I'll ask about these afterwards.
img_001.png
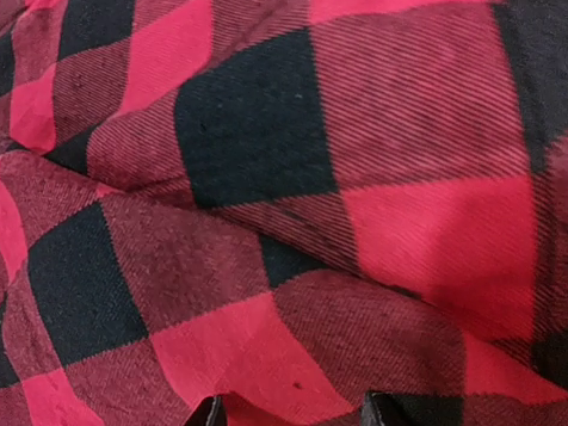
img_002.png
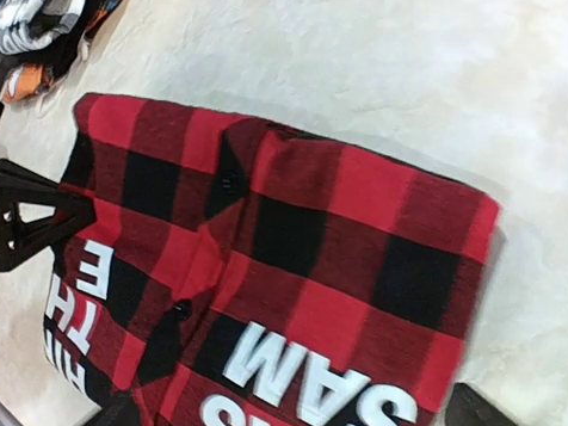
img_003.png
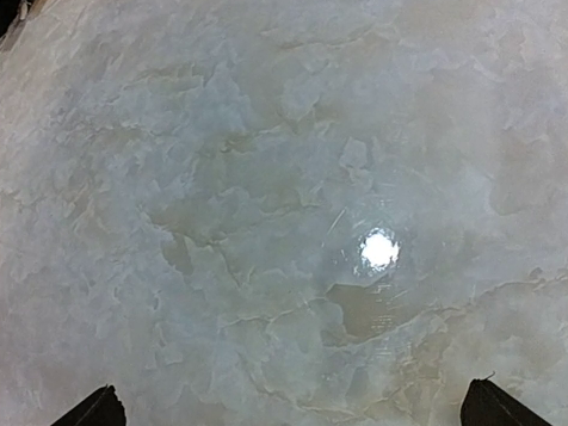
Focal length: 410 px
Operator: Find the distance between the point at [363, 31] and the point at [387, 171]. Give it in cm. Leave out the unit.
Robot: 9.6
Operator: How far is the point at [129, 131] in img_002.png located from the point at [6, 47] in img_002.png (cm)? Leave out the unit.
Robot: 36.9
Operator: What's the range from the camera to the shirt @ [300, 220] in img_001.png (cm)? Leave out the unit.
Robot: 9.5
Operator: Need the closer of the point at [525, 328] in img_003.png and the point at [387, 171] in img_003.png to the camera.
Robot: point at [525, 328] in img_003.png
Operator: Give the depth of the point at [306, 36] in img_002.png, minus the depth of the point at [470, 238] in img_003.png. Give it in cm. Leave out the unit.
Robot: 14.8
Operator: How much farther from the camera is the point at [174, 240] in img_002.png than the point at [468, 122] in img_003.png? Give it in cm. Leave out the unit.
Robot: 5.4
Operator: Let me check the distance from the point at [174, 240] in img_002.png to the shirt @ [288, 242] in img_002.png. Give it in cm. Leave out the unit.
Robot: 7.4
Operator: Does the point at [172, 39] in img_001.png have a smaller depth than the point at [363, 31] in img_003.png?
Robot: yes
